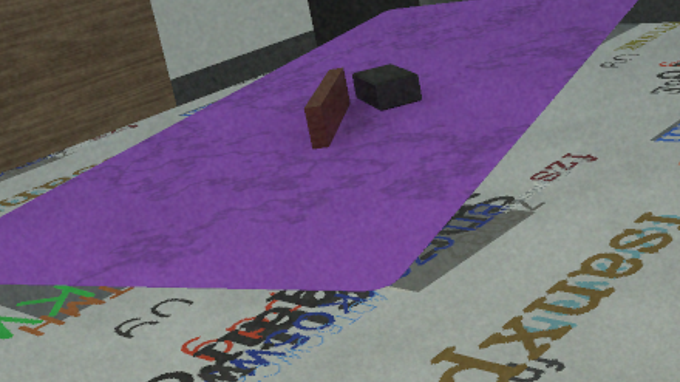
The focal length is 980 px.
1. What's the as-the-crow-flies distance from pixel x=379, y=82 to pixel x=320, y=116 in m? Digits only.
0.066
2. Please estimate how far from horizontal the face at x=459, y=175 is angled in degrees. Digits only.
0
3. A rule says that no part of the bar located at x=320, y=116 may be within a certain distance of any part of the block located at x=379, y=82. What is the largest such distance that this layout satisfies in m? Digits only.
0.006
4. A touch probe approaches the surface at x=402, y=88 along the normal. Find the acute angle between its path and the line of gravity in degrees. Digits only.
90
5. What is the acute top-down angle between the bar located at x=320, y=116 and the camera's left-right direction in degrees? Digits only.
82
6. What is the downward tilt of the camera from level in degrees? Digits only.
18
